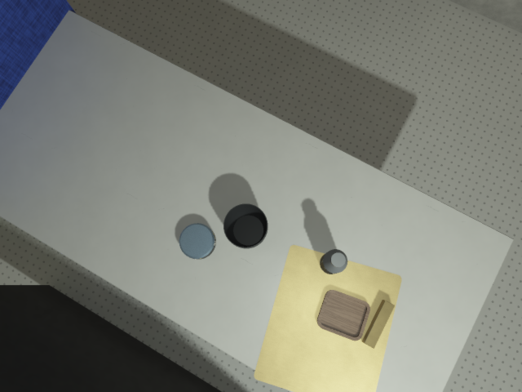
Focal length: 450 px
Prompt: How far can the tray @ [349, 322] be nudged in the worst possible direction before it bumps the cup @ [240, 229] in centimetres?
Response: 19 centimetres

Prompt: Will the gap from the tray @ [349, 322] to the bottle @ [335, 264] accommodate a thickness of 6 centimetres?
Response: no

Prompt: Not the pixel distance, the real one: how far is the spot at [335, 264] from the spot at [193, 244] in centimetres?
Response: 34 centimetres

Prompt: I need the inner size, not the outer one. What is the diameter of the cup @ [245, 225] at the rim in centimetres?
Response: 10 centimetres

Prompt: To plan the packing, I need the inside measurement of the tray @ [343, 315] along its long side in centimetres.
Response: 9 centimetres

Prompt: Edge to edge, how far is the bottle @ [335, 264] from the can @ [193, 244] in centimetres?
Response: 25 centimetres

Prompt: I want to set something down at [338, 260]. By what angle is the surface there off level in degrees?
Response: 0°

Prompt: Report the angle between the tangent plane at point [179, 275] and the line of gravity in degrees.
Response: 90°

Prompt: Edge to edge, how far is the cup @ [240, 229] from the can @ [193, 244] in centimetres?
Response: 4 centimetres

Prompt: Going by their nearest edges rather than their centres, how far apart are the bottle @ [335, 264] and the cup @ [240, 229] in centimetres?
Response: 14 centimetres

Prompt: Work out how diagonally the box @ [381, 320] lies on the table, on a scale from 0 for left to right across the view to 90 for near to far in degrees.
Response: 61°

